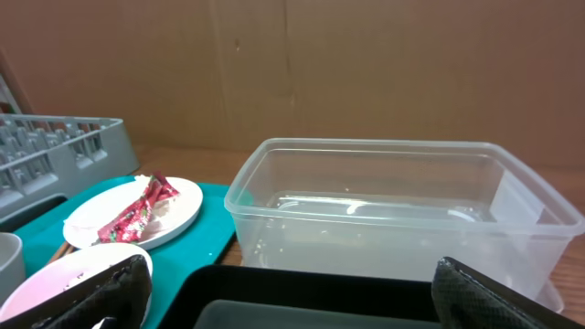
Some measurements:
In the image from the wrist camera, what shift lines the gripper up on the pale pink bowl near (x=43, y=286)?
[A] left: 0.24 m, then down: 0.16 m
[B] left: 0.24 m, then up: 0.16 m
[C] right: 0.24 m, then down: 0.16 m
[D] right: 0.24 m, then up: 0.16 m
A
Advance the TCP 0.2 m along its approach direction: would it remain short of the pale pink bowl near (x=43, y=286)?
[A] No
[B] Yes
A
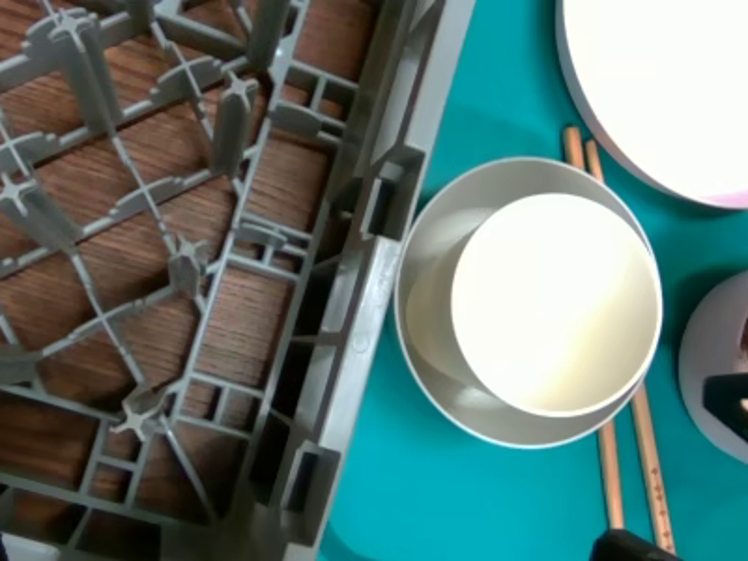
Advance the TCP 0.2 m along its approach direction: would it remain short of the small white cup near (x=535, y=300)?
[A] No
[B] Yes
A
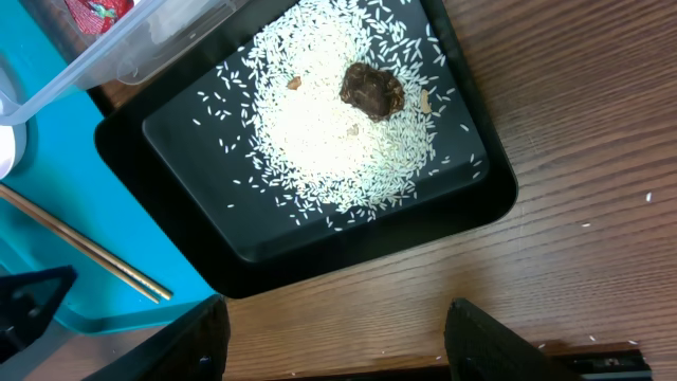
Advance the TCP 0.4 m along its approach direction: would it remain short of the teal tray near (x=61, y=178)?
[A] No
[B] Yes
A
